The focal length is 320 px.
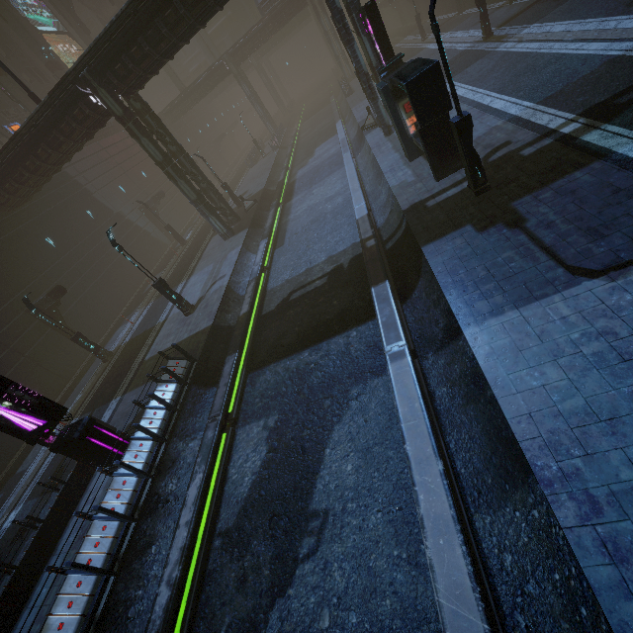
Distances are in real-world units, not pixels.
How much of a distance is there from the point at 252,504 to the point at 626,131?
47.4ft

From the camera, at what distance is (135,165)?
3791cm

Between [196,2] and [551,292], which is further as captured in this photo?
[196,2]

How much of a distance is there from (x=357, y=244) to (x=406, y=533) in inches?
459

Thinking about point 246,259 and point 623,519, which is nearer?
point 623,519

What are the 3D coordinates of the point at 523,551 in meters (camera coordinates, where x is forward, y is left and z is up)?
(4.94, -3.23, -3.66)

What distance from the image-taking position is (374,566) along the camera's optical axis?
615cm

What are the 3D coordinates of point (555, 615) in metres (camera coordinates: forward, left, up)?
(4.33, -3.27, -4.09)

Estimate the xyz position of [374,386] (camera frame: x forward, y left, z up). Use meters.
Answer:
(9.00, -1.65, -1.98)

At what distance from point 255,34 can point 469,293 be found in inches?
2060

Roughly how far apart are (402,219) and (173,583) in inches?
527

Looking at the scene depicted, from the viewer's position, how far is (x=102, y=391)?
57.5 ft

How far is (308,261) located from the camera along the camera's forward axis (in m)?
16.7

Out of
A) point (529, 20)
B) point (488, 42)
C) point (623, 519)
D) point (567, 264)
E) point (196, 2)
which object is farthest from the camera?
point (488, 42)

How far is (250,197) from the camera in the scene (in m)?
30.4

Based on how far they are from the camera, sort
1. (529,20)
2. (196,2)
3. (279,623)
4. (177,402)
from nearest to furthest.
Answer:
(279,623), (177,402), (196,2), (529,20)

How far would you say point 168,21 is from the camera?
16109mm

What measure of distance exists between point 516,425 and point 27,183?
30302 mm

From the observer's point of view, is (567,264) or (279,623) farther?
(567,264)

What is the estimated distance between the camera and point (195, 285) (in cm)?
2119

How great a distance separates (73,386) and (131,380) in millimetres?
8297

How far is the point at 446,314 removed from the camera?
8.31m

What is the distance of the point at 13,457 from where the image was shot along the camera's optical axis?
1827 centimetres
